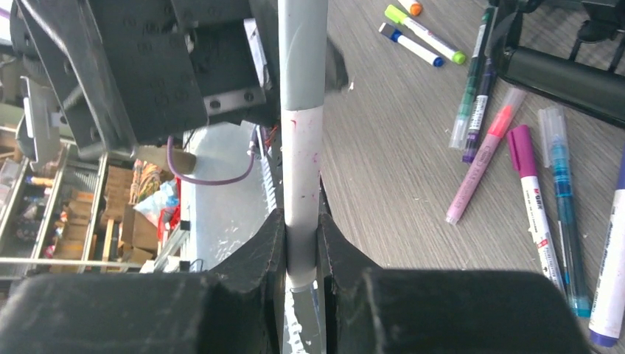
**Which is the more faraway one, the grey cap at (302, 59) or the white pen at (302, 166)?
Options: the white pen | the grey cap**
the white pen

**Which is the more faraway one, the surface at (26, 51) or the surface at (517, 134)?
Options: the surface at (517, 134) | the surface at (26, 51)**
the surface at (517, 134)

**Which is the more faraway one, the surface at (194, 60) or the surface at (160, 203)?
Options: the surface at (194, 60) | the surface at (160, 203)**
the surface at (160, 203)

